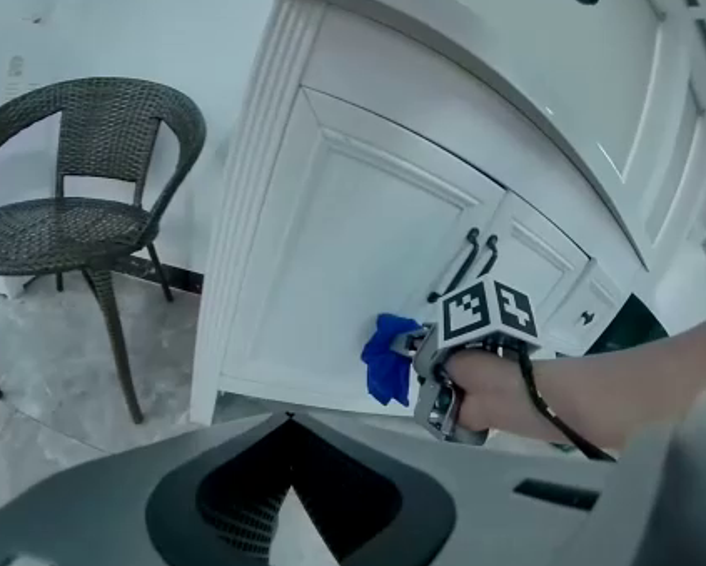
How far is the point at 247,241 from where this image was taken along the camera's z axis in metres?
0.286

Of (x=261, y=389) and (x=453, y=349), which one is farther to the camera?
(x=261, y=389)

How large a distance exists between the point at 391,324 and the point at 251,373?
0.851 feet

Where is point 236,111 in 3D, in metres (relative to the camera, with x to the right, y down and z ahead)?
(-0.299, -0.485, 0.570)

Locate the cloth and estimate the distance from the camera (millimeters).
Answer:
(391, 359), 377 millimeters

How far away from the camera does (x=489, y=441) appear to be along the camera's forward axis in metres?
0.835

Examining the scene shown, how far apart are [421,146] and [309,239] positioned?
17.2 cm

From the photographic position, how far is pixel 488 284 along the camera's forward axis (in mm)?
247

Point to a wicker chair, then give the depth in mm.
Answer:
(62, 231), 252 mm

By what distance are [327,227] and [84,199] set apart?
25.72 inches

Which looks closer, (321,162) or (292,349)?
(321,162)

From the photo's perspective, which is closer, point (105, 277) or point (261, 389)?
point (105, 277)

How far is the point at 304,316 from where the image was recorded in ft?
1.213

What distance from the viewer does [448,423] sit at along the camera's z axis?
23.9 centimetres

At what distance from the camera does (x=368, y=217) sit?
31.1 centimetres

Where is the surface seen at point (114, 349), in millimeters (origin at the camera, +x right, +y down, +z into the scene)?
(-387, 111, 290)

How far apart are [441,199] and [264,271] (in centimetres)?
24.6

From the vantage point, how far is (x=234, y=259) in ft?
0.965

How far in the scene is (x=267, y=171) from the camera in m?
0.251
